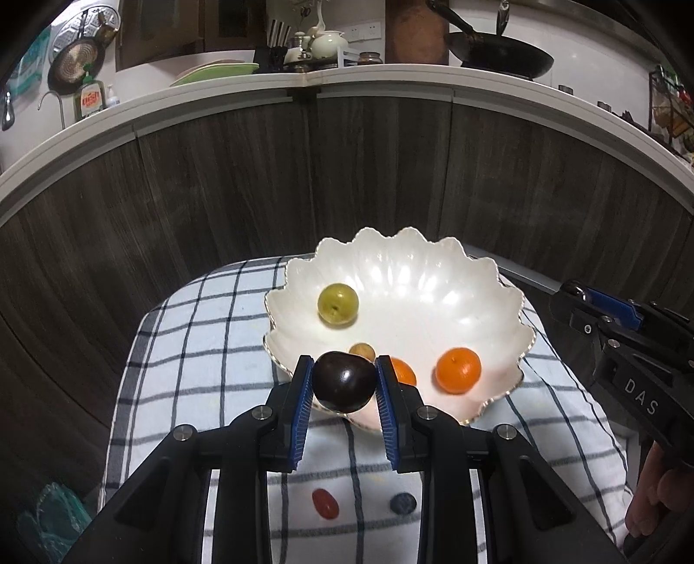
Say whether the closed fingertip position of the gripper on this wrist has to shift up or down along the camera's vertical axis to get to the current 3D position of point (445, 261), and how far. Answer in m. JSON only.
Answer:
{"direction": "up", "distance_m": 0.080}

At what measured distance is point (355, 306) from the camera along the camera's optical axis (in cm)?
30.4

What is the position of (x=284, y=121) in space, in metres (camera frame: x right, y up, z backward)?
(-0.145, 0.430, -0.548)

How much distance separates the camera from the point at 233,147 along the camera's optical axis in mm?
478

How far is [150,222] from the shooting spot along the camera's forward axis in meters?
0.40

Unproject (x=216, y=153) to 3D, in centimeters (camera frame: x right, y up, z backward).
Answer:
(-26.3, 29.4, -45.2)

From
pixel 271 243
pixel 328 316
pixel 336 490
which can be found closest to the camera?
pixel 336 490

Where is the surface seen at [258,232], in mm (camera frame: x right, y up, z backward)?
(-216, 159, -640)

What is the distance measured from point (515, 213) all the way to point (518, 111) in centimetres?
21.1

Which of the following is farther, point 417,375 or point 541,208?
point 541,208

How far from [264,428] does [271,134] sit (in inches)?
25.57

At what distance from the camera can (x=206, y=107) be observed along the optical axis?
0.38 metres

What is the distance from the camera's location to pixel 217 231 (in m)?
0.54

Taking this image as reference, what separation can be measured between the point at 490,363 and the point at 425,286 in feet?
0.48

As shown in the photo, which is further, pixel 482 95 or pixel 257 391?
pixel 482 95

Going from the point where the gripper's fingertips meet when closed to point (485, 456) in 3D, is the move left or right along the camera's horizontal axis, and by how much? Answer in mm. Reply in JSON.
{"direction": "right", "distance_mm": 40}

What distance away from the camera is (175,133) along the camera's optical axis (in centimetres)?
35.8

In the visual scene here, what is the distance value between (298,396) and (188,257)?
538 millimetres

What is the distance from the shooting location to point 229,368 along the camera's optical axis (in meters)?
0.28

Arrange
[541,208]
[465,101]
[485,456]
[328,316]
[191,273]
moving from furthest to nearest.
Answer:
[191,273] → [541,208] → [465,101] → [328,316] → [485,456]

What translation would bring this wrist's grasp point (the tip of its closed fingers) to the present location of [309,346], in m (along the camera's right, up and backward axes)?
(-0.036, -0.022, -0.156)

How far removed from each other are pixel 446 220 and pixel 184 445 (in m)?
0.60

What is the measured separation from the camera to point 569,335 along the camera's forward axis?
1.558ft

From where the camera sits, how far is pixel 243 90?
40.1cm

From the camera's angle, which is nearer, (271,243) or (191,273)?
(191,273)

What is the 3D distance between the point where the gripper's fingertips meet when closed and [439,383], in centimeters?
15.1

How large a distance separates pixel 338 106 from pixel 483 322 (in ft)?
1.87
